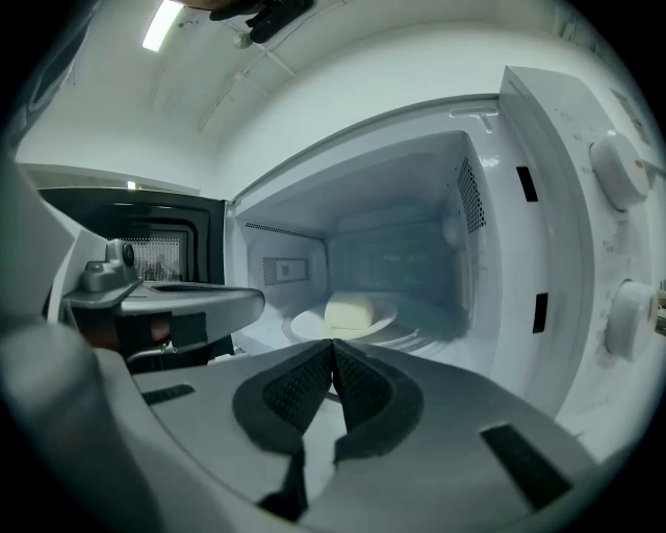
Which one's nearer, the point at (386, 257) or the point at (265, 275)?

The point at (265, 275)

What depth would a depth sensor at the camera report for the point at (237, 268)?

8.3 inches

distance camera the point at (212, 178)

70.0 inches

